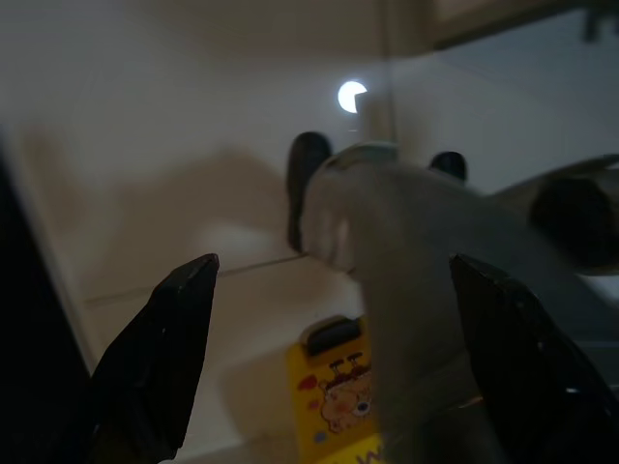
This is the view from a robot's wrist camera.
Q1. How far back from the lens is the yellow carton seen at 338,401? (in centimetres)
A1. 50.2

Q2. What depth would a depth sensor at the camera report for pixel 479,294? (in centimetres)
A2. 9.5

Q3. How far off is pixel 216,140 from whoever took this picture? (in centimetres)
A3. 55.0

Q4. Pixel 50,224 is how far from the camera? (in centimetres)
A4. 53.2

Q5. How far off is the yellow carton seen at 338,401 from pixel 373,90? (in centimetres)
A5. 44.3

